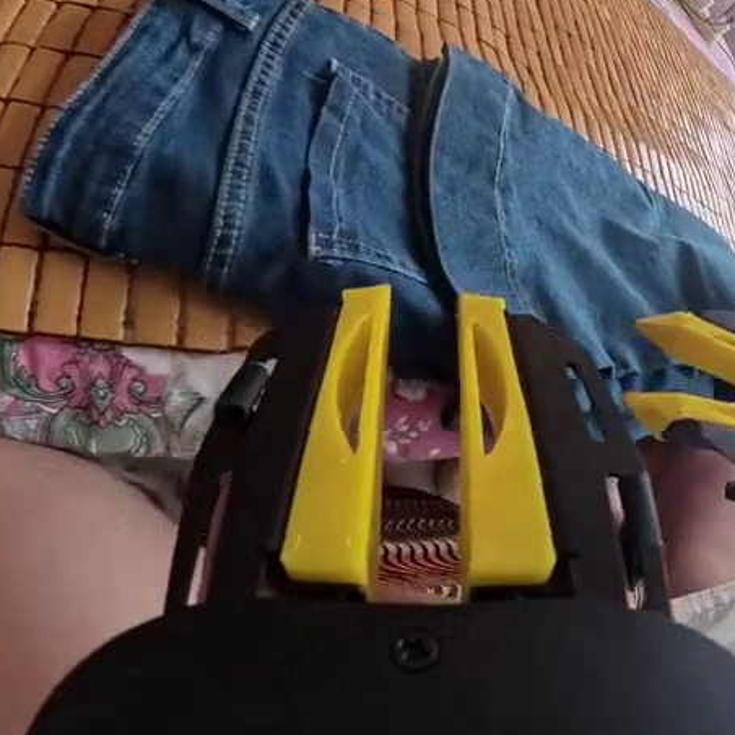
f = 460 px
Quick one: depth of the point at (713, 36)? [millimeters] 979 mm
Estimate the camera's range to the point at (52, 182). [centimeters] 19.0 cm
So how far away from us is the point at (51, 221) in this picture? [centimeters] 20.2 cm
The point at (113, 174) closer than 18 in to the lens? Yes
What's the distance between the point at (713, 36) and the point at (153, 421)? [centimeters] 184.0 cm
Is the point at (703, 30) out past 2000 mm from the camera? No
